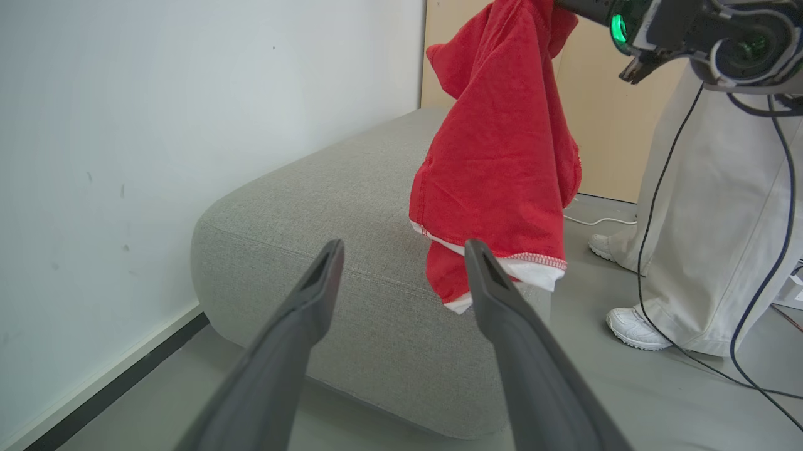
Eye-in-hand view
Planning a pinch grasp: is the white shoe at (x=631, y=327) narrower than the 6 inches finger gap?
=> yes
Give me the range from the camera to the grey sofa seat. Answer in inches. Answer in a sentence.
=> I'd say 15.2 inches.
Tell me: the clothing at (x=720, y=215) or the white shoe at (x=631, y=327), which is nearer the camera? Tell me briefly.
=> The clothing, I think.
